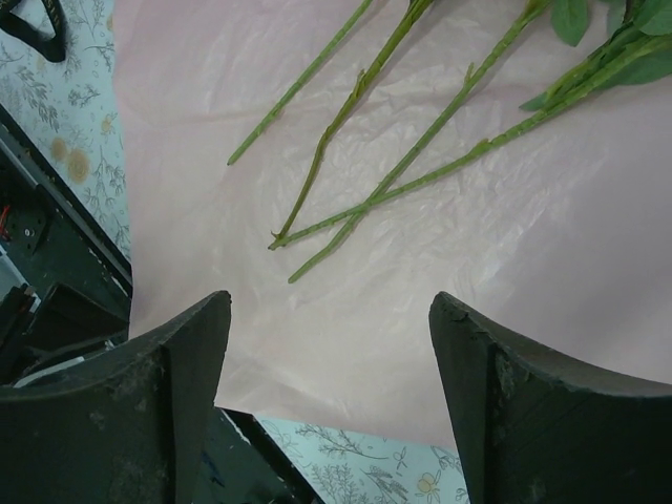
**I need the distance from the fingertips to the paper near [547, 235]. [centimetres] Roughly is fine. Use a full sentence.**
Measured at the fingertips, my distance to the paper is 19 cm.

